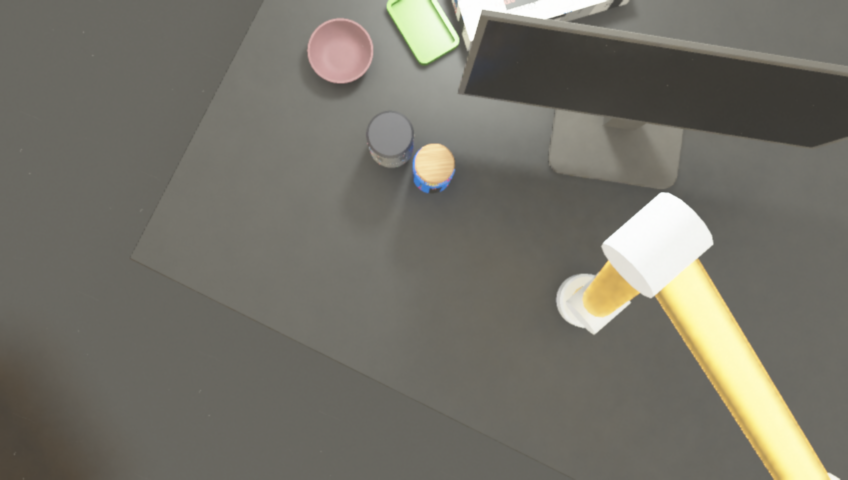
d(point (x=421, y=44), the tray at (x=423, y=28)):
0.03m
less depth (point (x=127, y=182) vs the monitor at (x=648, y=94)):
The monitor at (x=648, y=94)
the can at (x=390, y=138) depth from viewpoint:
1.11m
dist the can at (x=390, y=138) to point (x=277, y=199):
0.24m
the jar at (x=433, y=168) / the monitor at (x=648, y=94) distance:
0.32m
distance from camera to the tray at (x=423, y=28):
1.22m
